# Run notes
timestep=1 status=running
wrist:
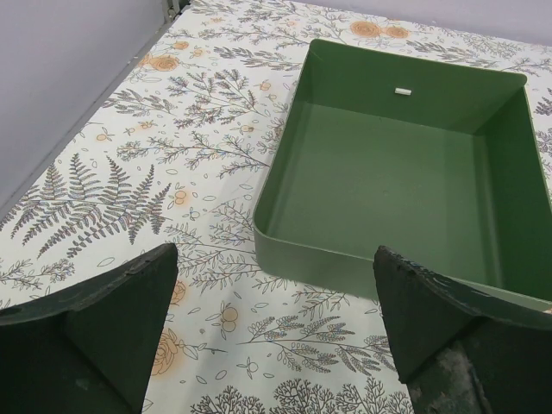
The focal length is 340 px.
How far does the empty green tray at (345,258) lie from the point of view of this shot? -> 190 mm
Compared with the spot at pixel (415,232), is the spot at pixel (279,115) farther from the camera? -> yes
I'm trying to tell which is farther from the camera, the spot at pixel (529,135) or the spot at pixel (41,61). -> the spot at pixel (41,61)
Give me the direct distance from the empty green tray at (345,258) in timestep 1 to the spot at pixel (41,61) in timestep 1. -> 344 mm
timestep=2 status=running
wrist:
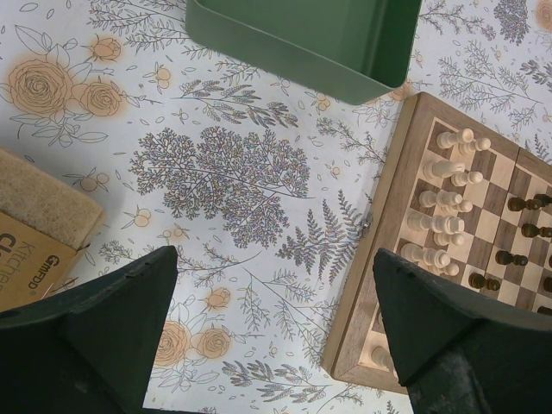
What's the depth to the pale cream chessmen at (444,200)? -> 311 mm
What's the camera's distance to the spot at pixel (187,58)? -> 278 mm
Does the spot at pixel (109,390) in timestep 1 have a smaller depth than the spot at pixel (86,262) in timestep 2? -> yes
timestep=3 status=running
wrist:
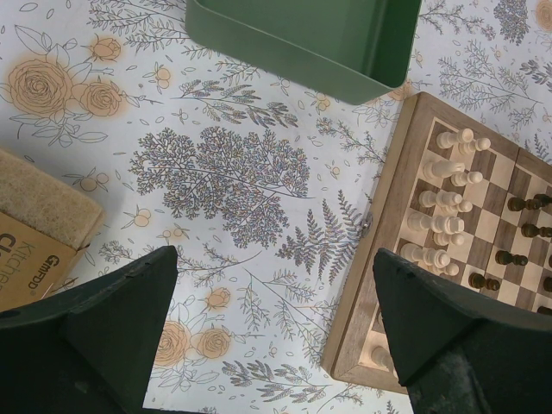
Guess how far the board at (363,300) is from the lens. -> 311 mm
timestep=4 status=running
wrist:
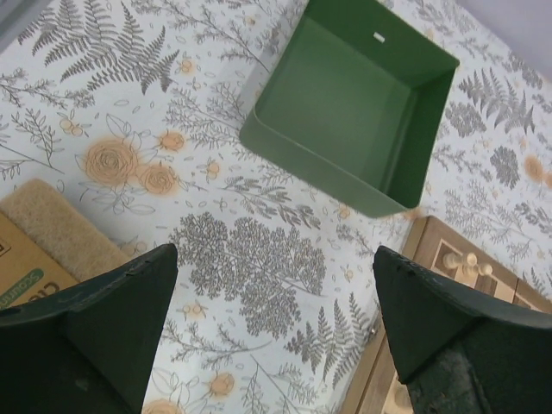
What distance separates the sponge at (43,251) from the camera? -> 215 mm
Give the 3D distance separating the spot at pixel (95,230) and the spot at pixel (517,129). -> 570 mm
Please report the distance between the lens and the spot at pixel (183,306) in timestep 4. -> 286 mm
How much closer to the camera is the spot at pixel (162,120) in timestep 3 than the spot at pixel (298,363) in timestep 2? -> 44 mm
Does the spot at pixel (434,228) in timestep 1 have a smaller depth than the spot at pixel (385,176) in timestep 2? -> yes
